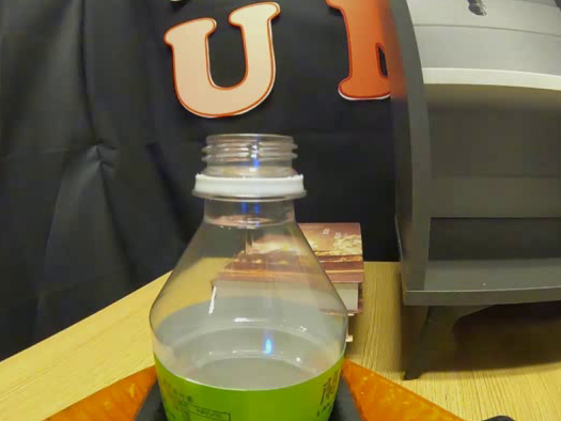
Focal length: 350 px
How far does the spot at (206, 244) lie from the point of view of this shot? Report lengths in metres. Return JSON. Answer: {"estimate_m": 0.105}
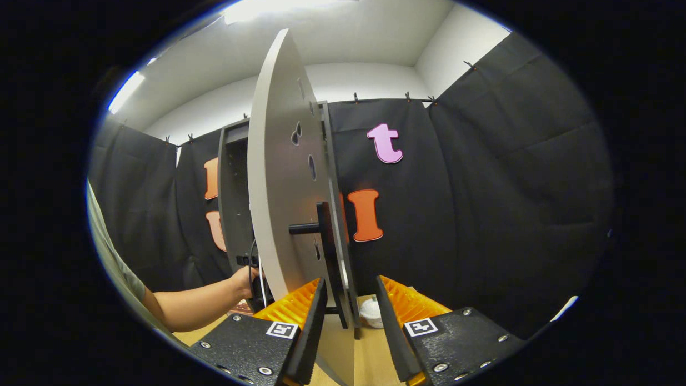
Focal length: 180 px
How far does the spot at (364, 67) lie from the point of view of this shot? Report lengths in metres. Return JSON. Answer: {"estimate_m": 1.059}
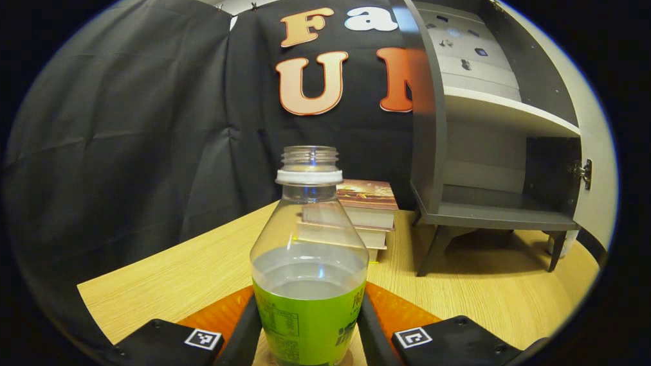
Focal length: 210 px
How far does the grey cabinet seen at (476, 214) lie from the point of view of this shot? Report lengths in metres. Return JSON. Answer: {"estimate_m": 0.260}
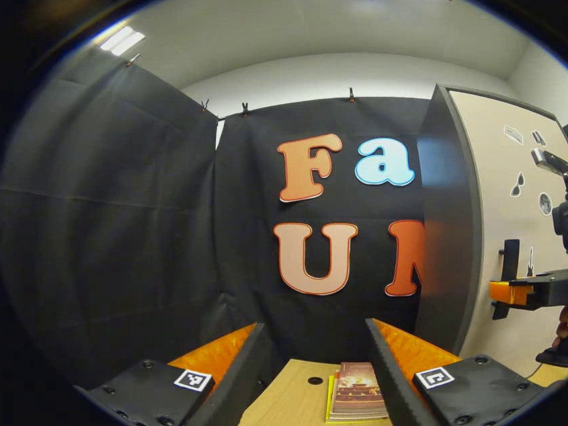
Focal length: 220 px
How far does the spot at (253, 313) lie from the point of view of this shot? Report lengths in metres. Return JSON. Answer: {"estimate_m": 0.849}
